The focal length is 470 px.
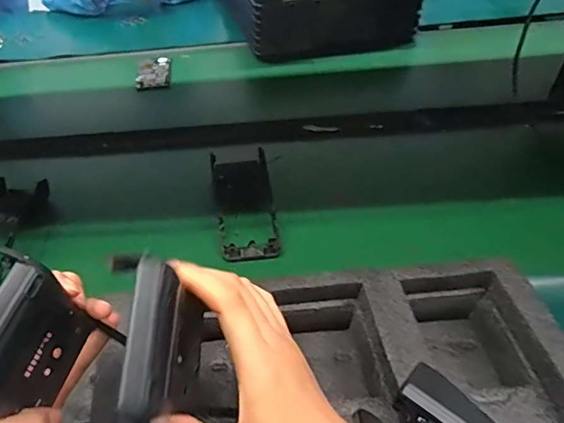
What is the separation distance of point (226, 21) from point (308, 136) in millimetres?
638

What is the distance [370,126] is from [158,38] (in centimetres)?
60.8

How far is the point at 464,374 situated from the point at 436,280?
88 mm

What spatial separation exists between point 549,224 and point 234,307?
51.9 cm

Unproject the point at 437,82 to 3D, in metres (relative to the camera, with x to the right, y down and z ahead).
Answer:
(0.301, -0.262, 1.003)

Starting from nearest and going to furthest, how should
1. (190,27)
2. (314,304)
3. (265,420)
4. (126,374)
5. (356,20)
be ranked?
1. (126,374)
2. (265,420)
3. (314,304)
4. (356,20)
5. (190,27)

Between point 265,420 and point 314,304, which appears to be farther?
point 314,304

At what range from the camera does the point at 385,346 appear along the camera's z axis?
40.5 cm

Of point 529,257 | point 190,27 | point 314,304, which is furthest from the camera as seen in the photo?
point 190,27

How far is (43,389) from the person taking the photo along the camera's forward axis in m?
0.27

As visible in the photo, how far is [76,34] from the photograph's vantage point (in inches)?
42.15

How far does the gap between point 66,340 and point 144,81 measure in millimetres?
673

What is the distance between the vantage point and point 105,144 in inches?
28.25

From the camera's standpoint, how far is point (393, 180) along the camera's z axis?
75.1 centimetres

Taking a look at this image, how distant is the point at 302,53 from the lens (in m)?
0.96

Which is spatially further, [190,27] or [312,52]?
[190,27]

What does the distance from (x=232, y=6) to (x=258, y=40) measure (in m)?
0.42

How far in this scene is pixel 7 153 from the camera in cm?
69.6

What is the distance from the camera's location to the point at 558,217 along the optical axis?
2.149 feet

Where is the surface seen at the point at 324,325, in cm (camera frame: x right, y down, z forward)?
(3.6, 10.7, 46.9)

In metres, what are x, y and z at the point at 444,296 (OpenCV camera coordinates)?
(0.143, 0.076, 0.472)

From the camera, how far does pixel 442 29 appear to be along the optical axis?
1028 millimetres

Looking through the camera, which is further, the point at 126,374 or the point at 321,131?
the point at 321,131
